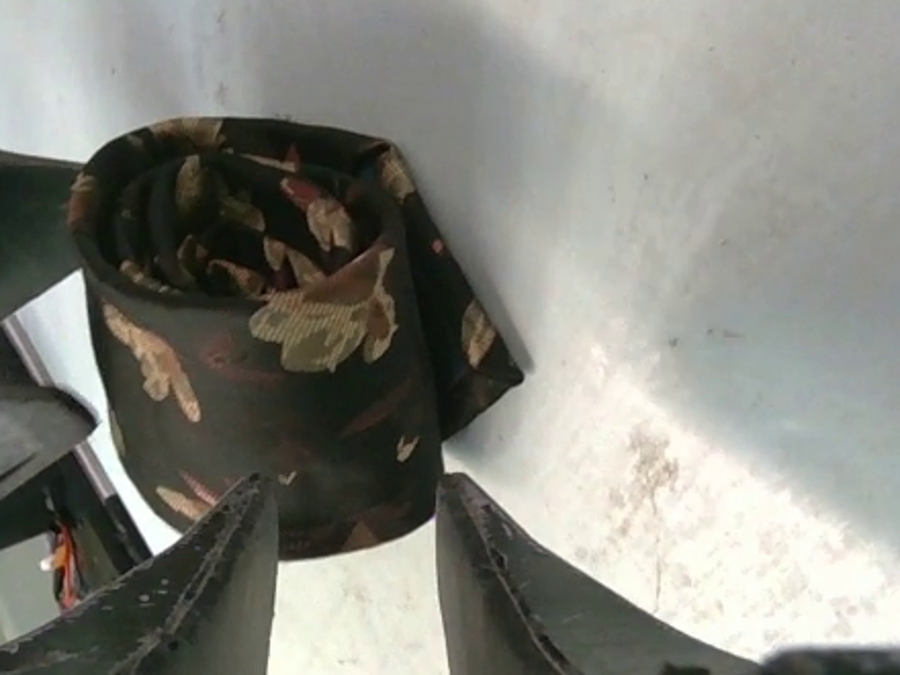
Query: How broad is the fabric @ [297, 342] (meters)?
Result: 0.078 m
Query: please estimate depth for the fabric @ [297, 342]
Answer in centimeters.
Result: 15.7 cm
